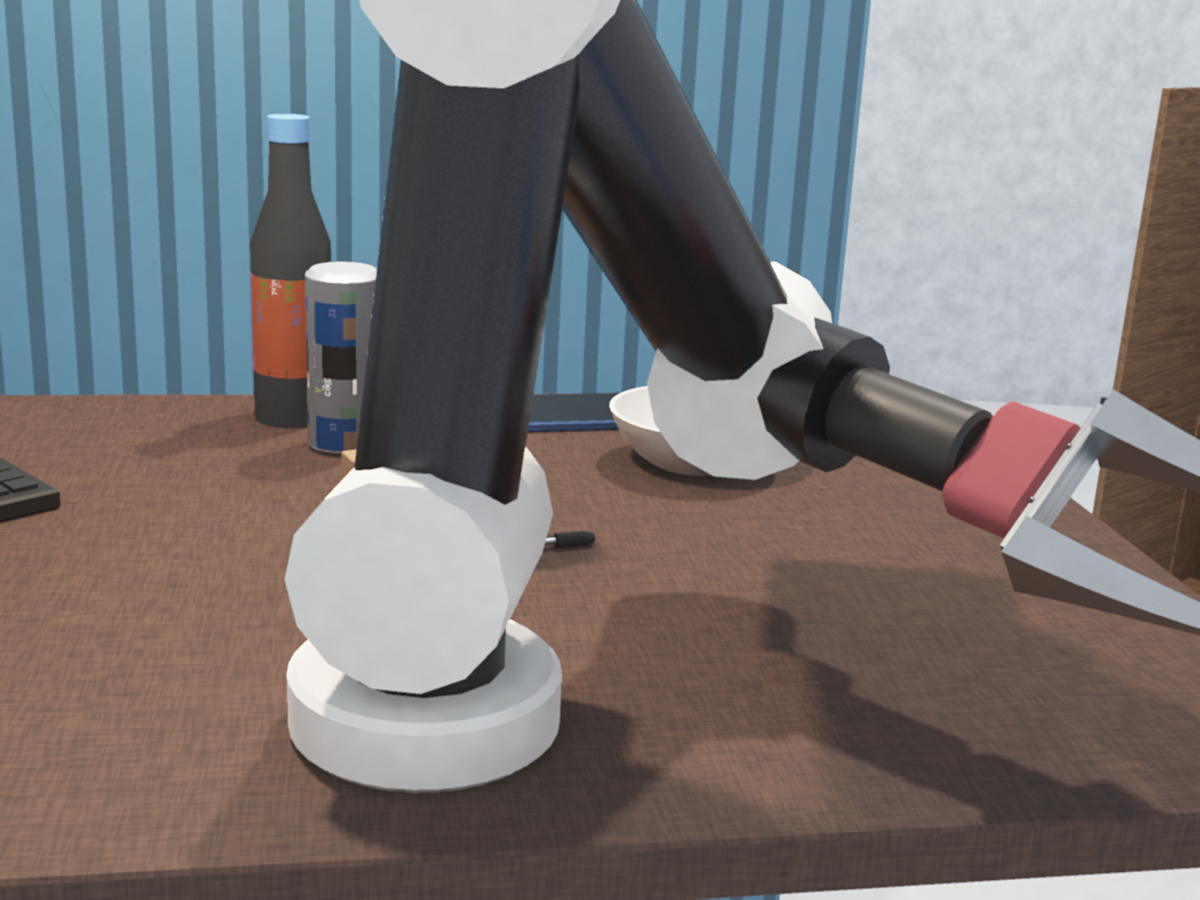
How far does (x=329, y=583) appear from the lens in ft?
2.112

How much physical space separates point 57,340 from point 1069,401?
3755 mm

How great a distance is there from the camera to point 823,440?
2.570 ft

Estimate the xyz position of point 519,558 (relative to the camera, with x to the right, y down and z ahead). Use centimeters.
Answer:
(-3.6, 4.8, 66.0)

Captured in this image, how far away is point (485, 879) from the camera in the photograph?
2.048 ft

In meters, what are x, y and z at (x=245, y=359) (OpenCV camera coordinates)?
(-0.360, -0.092, 1.512)

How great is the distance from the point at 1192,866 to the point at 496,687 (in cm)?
33.1

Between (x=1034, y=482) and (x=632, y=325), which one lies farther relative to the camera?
(x=632, y=325)

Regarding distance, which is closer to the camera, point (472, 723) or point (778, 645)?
point (472, 723)

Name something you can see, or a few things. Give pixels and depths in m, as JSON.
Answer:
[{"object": "plug", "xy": [571, 539], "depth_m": 0.936}]

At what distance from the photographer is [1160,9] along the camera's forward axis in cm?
427.1

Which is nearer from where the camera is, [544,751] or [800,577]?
[544,751]

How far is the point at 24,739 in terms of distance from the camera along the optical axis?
690 millimetres

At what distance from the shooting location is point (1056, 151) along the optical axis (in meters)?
4.409

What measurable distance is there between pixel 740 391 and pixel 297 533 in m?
0.258

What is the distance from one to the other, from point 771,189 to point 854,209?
9.944ft

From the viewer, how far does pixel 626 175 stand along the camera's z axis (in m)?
0.657

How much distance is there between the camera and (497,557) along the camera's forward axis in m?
0.628
